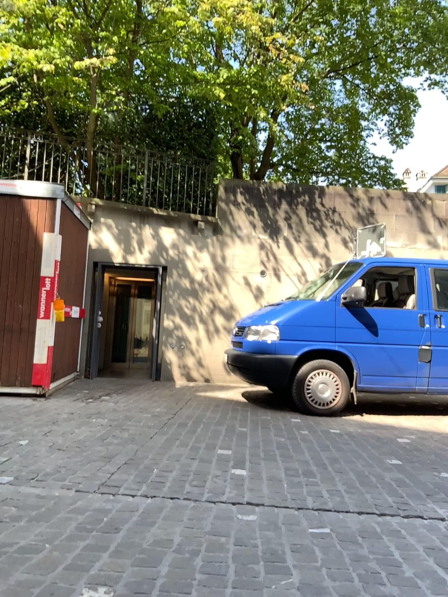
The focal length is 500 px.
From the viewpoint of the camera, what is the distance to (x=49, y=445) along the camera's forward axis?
3498 mm

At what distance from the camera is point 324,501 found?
265cm

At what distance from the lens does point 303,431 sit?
14.5ft

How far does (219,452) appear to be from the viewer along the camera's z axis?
11.8 ft

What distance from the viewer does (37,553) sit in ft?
5.83

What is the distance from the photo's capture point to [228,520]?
225cm

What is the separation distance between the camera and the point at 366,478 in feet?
10.4

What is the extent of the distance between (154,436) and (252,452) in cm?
84

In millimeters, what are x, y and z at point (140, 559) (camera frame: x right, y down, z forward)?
(-299, 926, 1761)

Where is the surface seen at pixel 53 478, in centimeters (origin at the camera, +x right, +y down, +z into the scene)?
(-95, 100, 277)

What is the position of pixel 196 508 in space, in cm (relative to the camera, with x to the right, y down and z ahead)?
(-14, 102, 241)

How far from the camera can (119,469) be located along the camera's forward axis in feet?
9.99

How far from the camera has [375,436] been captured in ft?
14.3

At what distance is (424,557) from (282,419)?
2937 millimetres
